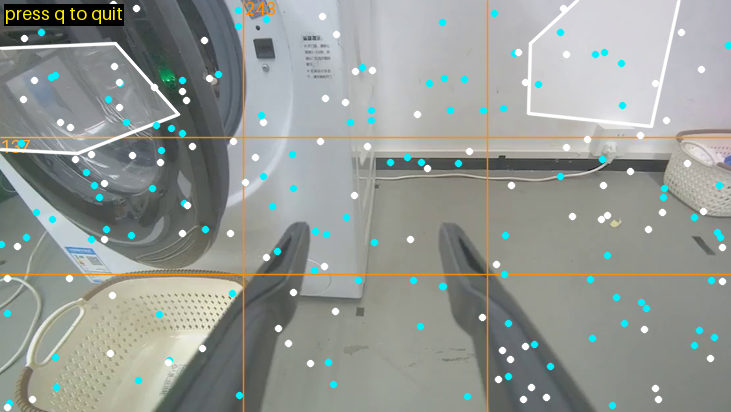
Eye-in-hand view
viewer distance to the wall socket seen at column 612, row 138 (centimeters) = 92
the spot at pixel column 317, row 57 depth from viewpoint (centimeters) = 37
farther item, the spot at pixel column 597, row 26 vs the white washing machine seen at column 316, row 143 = spot at pixel column 597, row 26
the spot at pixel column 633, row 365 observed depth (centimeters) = 53
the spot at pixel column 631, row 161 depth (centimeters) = 98
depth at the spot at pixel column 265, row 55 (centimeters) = 39
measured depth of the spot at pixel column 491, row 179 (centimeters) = 100
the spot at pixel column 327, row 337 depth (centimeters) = 60
